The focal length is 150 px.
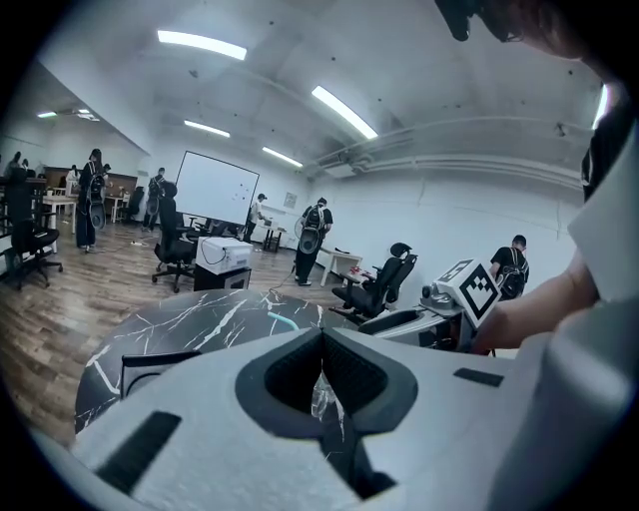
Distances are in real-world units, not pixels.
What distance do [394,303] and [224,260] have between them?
2.842 m

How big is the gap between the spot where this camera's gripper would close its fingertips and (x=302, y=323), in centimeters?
44.4

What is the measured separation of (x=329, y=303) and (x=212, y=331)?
7.115ft

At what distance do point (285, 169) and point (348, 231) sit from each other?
3.454 metres

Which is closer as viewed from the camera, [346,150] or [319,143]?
[346,150]

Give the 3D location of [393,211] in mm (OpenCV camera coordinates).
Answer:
(1653, -931, 3031)

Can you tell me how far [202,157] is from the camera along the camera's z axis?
1659 millimetres

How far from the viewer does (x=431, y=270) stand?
227.1 centimetres

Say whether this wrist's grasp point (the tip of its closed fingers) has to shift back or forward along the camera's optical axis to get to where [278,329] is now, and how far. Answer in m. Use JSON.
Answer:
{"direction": "forward", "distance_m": 0.323}

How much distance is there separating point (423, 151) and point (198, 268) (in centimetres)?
418.3

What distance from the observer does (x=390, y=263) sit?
136.8 centimetres

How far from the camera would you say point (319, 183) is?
5.513 metres

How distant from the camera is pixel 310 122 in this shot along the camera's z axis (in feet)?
9.517

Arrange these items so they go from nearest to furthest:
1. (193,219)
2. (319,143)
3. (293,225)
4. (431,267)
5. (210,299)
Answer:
(210,299) < (431,267) < (193,219) < (319,143) < (293,225)

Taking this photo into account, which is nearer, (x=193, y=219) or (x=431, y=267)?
(x=431, y=267)

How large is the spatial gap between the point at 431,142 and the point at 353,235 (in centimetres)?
280.6

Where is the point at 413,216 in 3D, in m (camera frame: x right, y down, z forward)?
(1.909, -0.750, 2.671)

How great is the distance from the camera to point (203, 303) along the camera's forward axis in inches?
16.40

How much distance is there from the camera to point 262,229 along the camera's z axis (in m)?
5.384

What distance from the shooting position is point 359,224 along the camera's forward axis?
373.3 cm

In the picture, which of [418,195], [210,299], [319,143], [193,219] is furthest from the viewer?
[319,143]

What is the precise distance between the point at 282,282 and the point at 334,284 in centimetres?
126.9

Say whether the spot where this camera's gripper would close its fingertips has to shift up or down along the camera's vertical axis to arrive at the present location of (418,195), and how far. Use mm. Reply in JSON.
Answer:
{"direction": "up", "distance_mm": 1244}

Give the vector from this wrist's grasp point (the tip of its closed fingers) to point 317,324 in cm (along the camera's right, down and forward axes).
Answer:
(-1.3, 20.9, 41.0)

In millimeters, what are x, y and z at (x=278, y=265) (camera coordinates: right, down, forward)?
(-976, 304, 3562)

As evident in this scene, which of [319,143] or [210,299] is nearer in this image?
[210,299]

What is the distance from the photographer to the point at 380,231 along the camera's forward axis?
3227 millimetres
